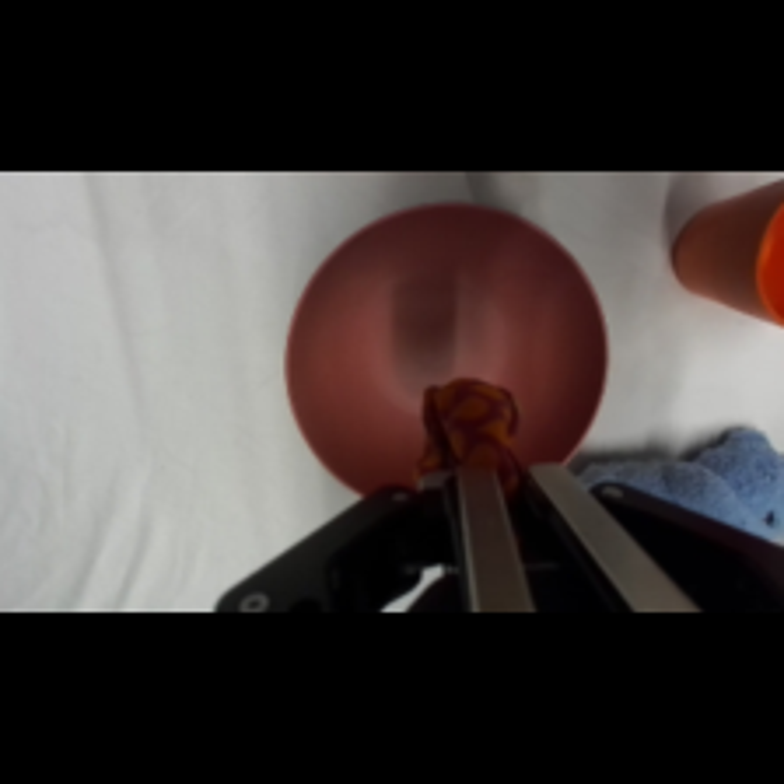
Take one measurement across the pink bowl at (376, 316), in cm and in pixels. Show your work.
Actual size ≈ 16.6 cm
Opposite edges: (287, 367), (598, 316)
Apparent size = √((598 − 287)² + (367 − 316)²) = 315 px
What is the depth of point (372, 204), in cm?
25.7
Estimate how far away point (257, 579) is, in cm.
8.3
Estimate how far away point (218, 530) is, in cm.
32.7
